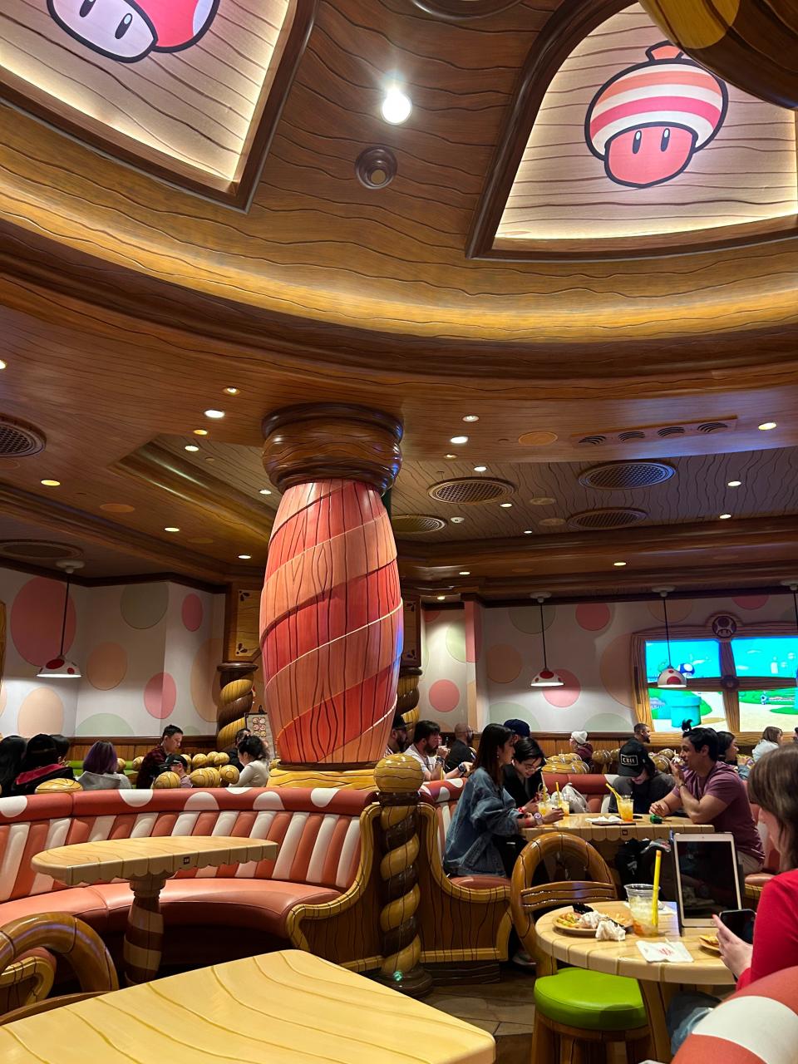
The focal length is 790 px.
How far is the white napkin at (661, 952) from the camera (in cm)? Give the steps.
Endpoints: (638, 950), (689, 953)
Actual span ≈ 12.5 cm
Span in pixels = √((689 − 638)² + (953 − 950)²) = 51 px
Distance from the camera = focal length × actual span / span in pixels = 790 × 12.5 / 51 = 193.6 cm
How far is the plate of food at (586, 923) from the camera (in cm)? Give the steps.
Endpoints: (555, 921), (626, 932)
Actual span ≈ 19.7 cm
Span in pixels = √((626 − 555)² + (932 − 921)²) = 72 px
Distance from the camera = focal length × actual span / span in pixels = 790 × 19.7 / 72 = 216.2 cm
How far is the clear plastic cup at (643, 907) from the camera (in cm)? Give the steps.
Endpoints: (639, 884), (649, 936)
Actual span ≈ 14.4 cm
Span in pixels = √((649 − 639)² + (936 − 884)²) = 53 px
Distance from the camera = focal length × actual span / span in pixels = 790 × 14.4 / 53 = 214.6 cm
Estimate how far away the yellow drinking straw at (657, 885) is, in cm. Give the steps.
Endpoints: (658, 849), (654, 928)
Actual span ≈ 21.0 cm
Span in pixels = √((658 − 654)² + (928 − 849)²) = 79 px
Distance from the camera = focal length × actual span / span in pixels = 790 × 21.0 / 79 = 210.0 cm
